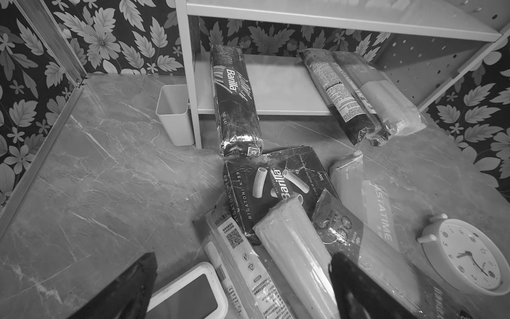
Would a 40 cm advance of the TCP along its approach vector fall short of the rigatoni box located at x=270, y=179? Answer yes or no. no
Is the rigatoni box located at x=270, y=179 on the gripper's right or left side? right
